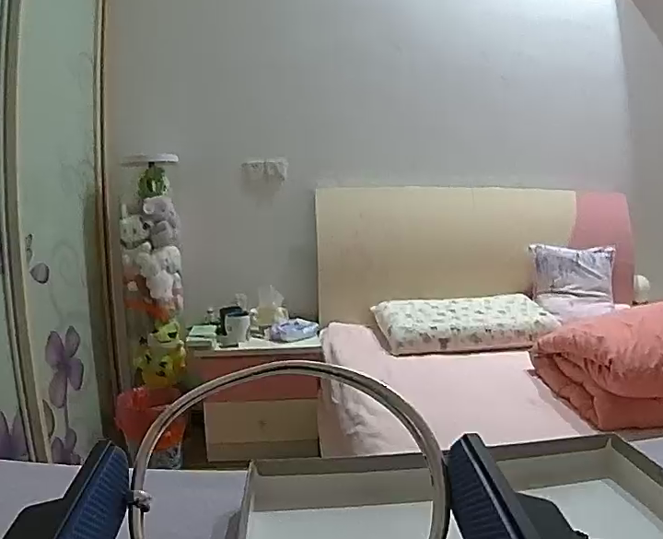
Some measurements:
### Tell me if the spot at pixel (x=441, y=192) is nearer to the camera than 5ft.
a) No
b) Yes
a

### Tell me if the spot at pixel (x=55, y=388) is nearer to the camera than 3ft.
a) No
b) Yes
a

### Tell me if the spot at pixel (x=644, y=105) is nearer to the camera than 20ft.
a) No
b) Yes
b

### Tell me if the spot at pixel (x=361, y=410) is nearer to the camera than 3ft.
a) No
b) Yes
a

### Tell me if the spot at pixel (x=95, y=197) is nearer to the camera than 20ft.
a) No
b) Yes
b

